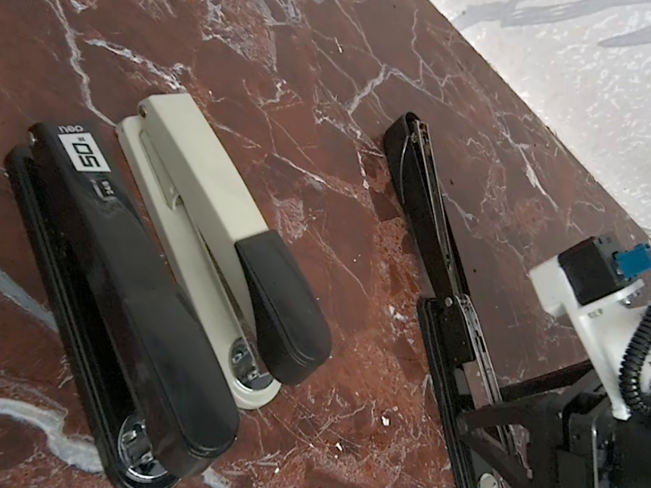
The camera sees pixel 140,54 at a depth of 31.3 centimeters.
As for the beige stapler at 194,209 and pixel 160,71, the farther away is pixel 160,71.
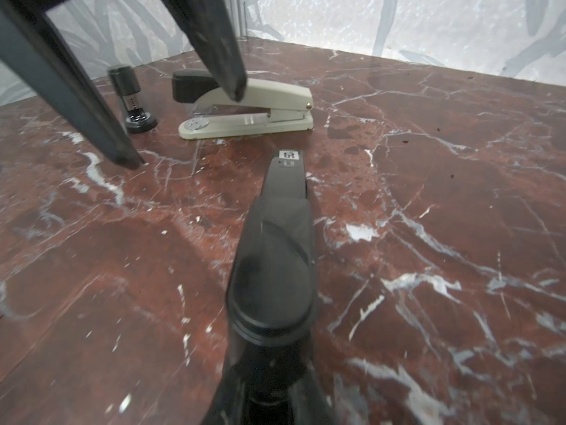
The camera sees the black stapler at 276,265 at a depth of 7.5 centimeters.
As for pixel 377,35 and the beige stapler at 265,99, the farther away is pixel 377,35.
